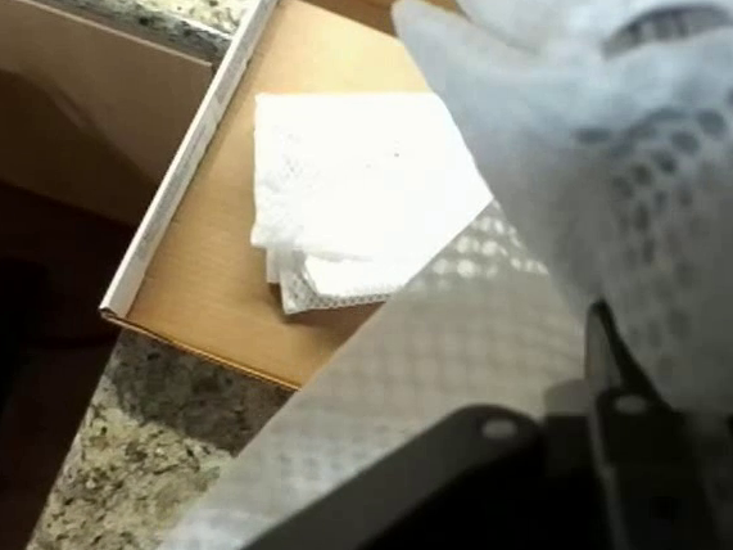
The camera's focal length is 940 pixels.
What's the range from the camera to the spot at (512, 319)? 6.8in
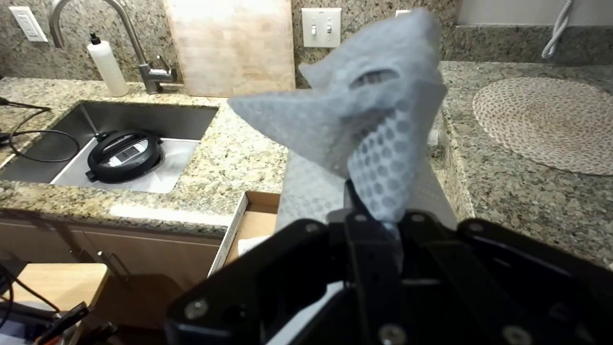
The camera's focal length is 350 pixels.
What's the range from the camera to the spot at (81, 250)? 39.0in
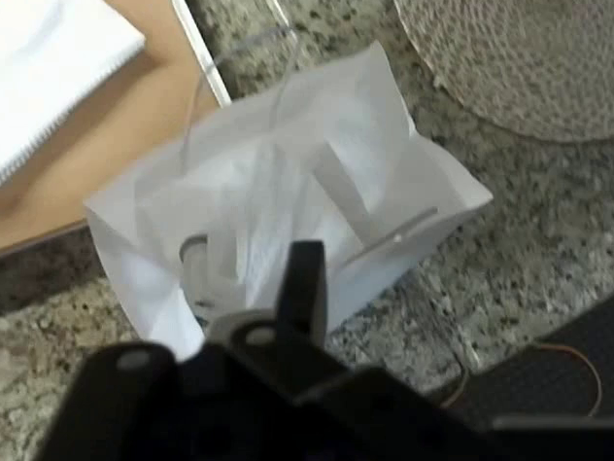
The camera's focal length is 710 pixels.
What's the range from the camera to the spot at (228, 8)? 34.3in
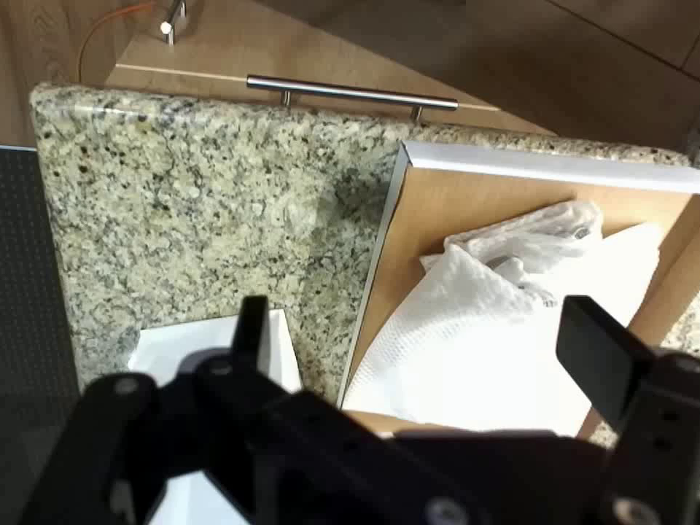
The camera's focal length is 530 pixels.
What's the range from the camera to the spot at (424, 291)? 18.7in
